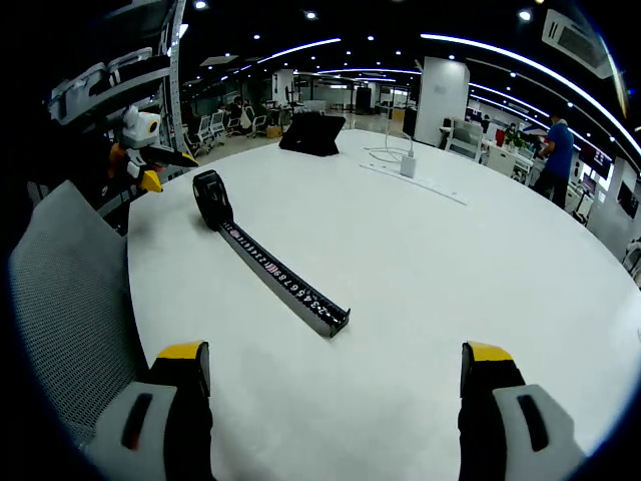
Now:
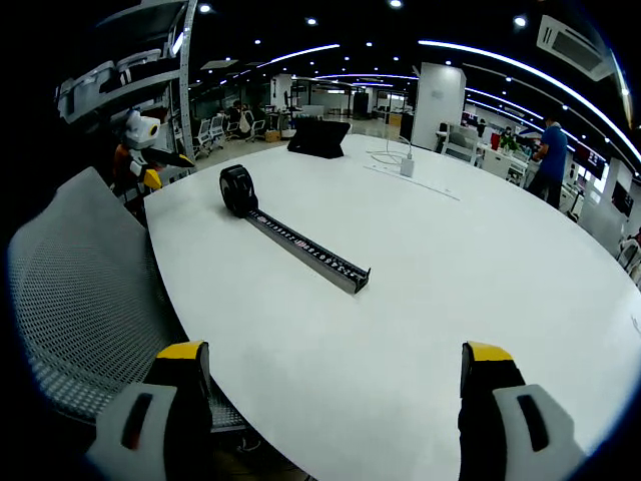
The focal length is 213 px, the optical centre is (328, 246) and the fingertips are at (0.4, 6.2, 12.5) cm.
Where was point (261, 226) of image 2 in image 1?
[233, 243]
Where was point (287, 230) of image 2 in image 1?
[259, 250]
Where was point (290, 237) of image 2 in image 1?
[262, 257]
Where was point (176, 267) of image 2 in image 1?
[147, 282]
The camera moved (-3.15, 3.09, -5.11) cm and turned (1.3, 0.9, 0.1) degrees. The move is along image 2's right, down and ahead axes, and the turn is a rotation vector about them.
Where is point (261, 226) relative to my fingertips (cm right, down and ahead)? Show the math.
Same point in image 1: (233, 243)
Lens distortion: too large to triangulate
Estimated depth ~ 32.7 cm
Right of the camera ~ -10.7 cm
Down from the camera ~ -3.1 cm
Offset = (right, down, depth) - fingertips = (-10.7, -3.1, 32.7) - (0.4, 6.2, 12.5) = (-11.1, -9.3, 20.2) cm
Between the fingers? no
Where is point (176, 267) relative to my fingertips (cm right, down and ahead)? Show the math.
Same point in image 1: (147, 282)
Lens distortion: too large to triangulate
Estimated depth ~ 25.7 cm
Right of the camera ~ -22.6 cm
Down from the camera ~ 3.0 cm
Offset = (right, down, depth) - fingertips = (-22.6, 3.0, 25.7) - (0.4, 6.2, 12.5) = (-23.0, -3.2, 13.2) cm
Between the fingers? no
